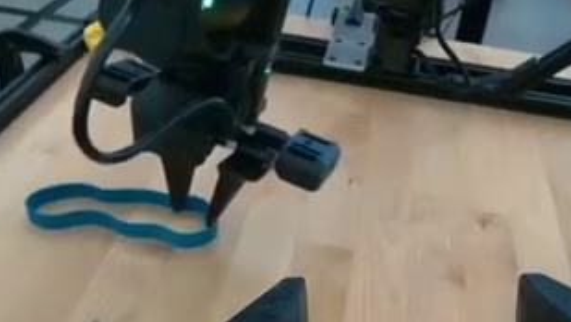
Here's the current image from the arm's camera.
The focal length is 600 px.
range to point x=145, y=313 ... 43.2 cm
point x=488, y=250 distance from point x=211, y=50 ... 29.9 cm
nearer item, point x=259, y=74 vs point x=211, y=50 ... point x=211, y=50
additional distance point x=488, y=250 beyond point x=300, y=173 ... 9.7 cm
depth to point x=499, y=204 ... 55.4 cm
